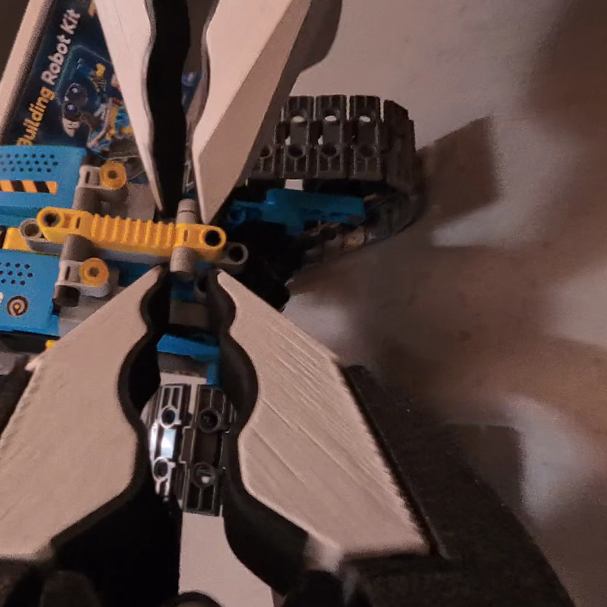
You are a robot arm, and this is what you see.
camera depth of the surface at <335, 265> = 23.7 centimetres.
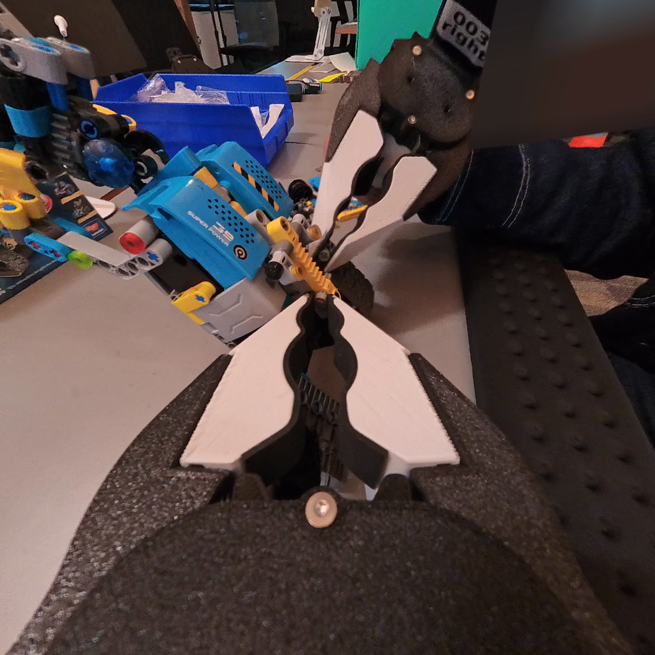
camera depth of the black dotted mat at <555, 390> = 19.9 centimetres.
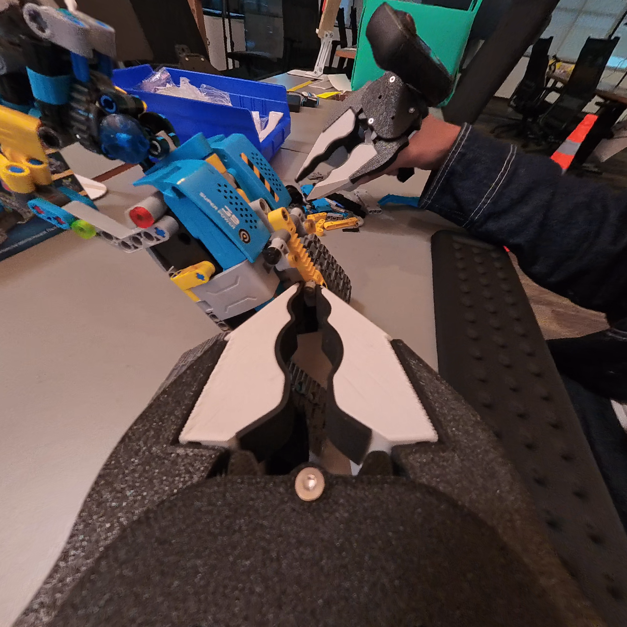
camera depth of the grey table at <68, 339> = 22.0 centimetres.
